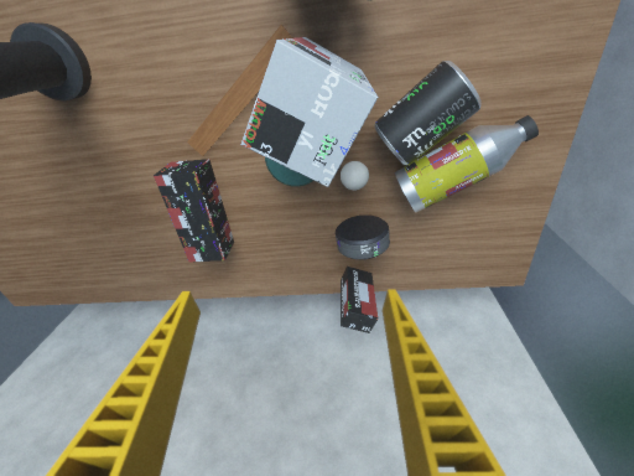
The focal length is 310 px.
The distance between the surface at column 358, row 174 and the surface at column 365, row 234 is 91 millimetres.
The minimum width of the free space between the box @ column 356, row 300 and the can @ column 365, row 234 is 73 millimetres.
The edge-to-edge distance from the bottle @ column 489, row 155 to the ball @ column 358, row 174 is 37 millimetres.
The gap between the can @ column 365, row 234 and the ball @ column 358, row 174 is 57 millimetres.
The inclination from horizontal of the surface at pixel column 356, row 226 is 90°.
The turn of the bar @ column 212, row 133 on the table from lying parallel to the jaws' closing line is 43°.
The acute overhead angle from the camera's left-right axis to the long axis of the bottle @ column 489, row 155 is 34°.
